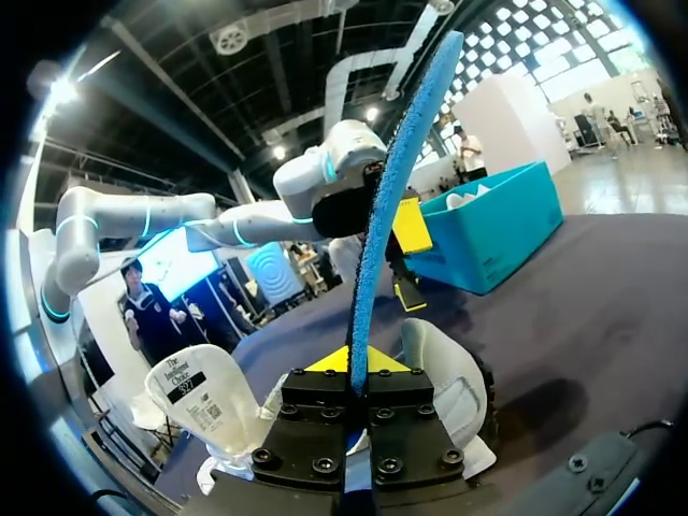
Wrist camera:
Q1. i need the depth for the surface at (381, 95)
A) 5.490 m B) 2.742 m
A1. A)

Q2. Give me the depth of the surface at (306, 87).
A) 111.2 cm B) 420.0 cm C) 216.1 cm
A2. B)

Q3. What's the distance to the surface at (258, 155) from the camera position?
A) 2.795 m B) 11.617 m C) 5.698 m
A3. C)

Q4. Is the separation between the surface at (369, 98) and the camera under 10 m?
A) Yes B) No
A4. A)

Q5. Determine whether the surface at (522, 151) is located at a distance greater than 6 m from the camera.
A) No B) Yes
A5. A)

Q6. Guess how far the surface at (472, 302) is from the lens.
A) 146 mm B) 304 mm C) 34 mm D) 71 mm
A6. B)

